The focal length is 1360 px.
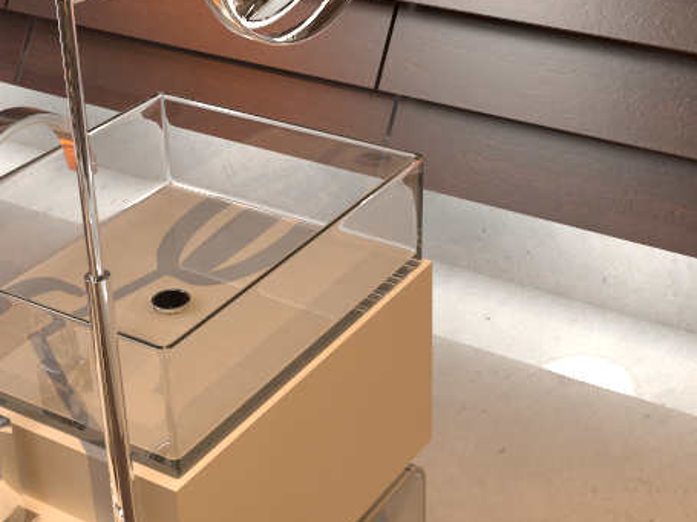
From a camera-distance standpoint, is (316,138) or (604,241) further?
(604,241)

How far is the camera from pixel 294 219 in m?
1.48

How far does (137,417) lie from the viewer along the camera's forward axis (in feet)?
3.65

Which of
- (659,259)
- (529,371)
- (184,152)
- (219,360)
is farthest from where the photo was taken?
(659,259)

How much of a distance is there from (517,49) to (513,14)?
0.11 m

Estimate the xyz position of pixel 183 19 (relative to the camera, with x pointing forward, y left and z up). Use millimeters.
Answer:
(2815, 346, 506)

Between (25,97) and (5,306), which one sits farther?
(25,97)

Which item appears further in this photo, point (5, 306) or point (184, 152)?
point (184, 152)

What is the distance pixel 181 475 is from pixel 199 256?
1.13 feet

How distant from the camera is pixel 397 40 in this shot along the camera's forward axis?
257 centimetres

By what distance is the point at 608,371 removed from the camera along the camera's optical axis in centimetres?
256

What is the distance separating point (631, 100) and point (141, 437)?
1.46 metres

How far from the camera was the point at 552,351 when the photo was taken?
2.62 metres

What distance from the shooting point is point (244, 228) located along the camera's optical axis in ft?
4.80

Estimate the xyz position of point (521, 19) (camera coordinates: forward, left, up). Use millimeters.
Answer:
(2353, -303, 424)

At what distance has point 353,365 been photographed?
4.34 feet

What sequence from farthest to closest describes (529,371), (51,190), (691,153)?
(529,371)
(691,153)
(51,190)

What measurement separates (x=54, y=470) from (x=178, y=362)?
0.64ft

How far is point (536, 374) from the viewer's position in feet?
7.99

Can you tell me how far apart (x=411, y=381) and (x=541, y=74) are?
1.12m

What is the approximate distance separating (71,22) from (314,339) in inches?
17.8

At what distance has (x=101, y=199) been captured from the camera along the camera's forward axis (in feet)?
4.80

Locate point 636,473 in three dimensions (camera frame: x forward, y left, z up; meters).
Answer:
(2.19, -0.46, -0.34)
